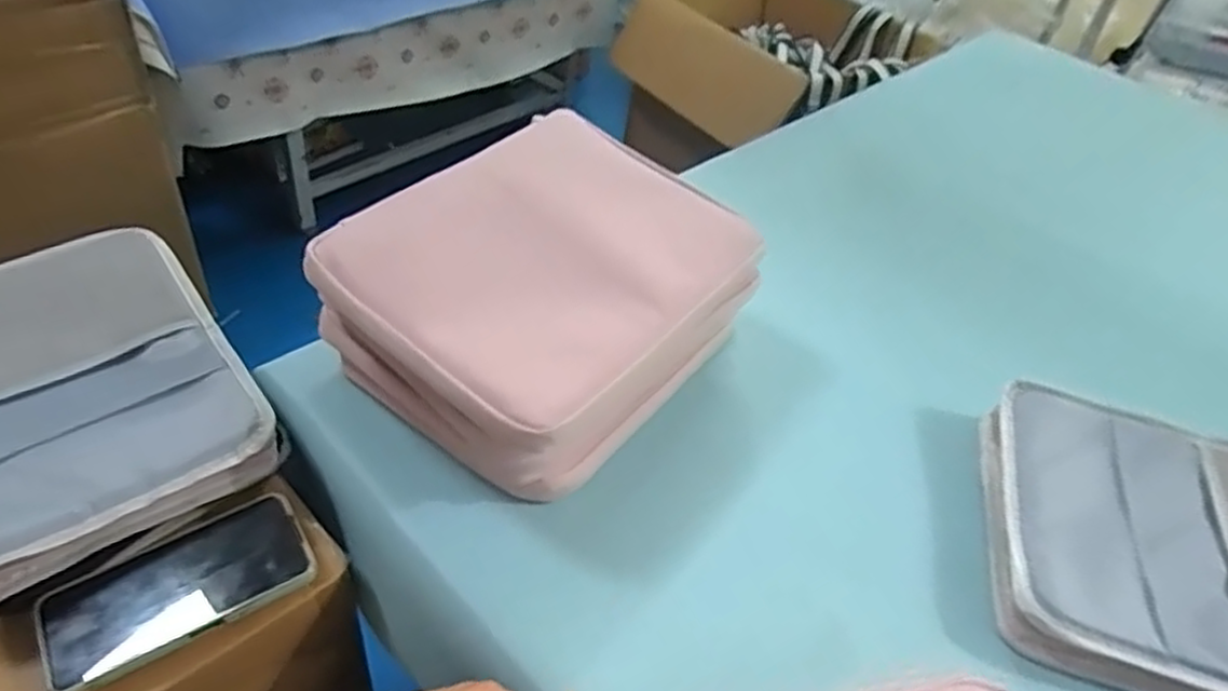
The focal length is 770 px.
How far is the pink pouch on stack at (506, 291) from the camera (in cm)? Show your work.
Edges: (306, 271), (761, 242)
Real size ≈ 32.1 cm
Size in the image = √((761 - 306)² + (271 - 242)²) = 456 px
Depth = focal length × real size / size in the image = 770 × 32.1 / 456 = 54.2 cm
